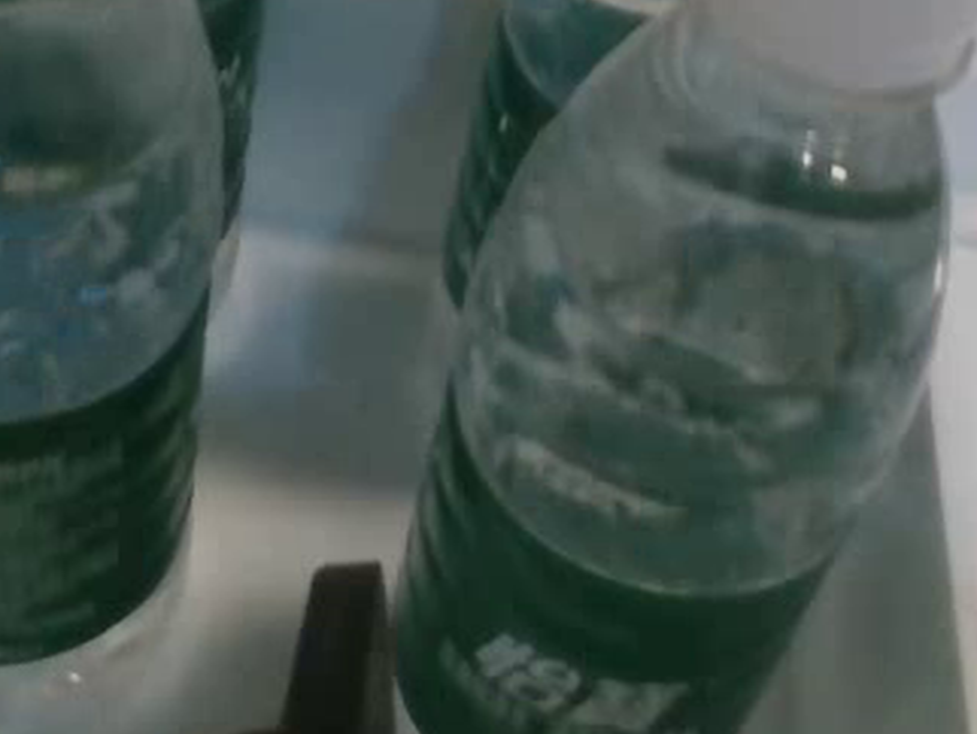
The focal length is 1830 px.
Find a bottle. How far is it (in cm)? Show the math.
Location: (699, 319)
Edge pixels: (508, 204), (915, 407)
Size in pixels = √((915 - 508)² + (407 - 204)²) = 455 px
True size ≈ 5.7 cm
Distance from the camera = focal length × true size / size in pixels = 1830 × 5.7 / 455 = 22.9 cm
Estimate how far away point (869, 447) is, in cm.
22.9
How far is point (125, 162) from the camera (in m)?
0.218
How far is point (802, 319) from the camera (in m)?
0.214
